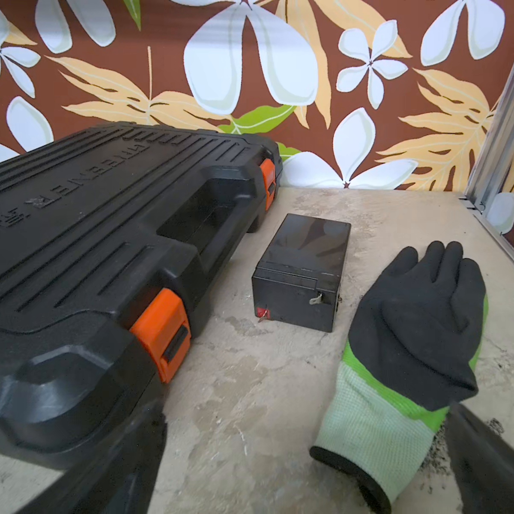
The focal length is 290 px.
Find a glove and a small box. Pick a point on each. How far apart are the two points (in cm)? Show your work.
Glove: pixel (415, 324), depth ≈ 22.9 cm
Small box: pixel (302, 275), depth ≈ 22.9 cm
Difference in the image plane ≈ 9.7 cm
Depth difference = 22.9 − 22.9 = 0.0 cm
Distance = √(difference in the image plane² + depth difference²) = √(9.7² + 0.0²) = 9.7 cm
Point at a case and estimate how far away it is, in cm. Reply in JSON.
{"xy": [68, 266], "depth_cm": 18.4}
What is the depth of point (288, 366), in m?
0.223
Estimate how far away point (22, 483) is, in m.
0.164
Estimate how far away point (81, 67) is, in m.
0.403
